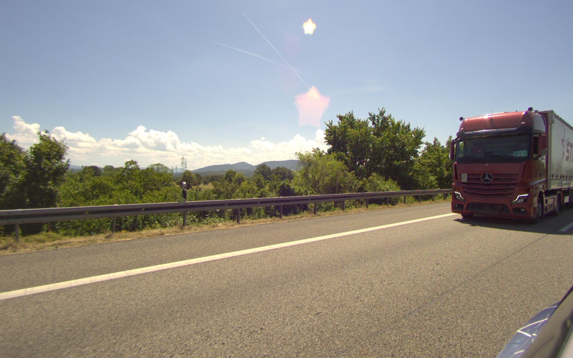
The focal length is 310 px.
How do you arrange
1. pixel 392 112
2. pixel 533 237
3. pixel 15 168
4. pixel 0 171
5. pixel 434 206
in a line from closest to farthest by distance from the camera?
pixel 533 237 → pixel 0 171 → pixel 15 168 → pixel 434 206 → pixel 392 112

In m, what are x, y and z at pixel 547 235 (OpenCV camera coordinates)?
(6.82, 1.42, 8.32)

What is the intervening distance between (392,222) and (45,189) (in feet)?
38.2

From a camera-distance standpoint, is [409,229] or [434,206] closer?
[409,229]

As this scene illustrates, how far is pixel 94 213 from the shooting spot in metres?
7.63

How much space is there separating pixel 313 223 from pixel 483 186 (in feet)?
21.0

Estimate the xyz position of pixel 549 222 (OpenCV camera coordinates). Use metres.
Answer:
(8.96, 1.42, 10.83)

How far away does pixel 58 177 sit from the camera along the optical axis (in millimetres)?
11065

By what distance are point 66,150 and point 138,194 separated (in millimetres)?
3069

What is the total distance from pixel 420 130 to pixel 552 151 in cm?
1648

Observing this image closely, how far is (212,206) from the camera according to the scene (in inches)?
387

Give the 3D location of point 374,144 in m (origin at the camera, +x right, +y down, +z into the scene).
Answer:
(7.46, -2.80, 26.50)

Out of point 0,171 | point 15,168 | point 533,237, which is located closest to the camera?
point 533,237

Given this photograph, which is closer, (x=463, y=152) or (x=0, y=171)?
(x=0, y=171)

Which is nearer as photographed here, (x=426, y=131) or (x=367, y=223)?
(x=367, y=223)

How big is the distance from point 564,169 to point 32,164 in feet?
66.2

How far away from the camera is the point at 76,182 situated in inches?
481

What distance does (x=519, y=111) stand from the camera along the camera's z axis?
35.6ft

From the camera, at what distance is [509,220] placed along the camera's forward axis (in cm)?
1111

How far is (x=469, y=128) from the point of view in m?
11.8

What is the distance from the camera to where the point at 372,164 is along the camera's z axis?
2726 cm

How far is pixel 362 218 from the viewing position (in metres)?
11.6

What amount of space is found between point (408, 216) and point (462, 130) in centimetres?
373
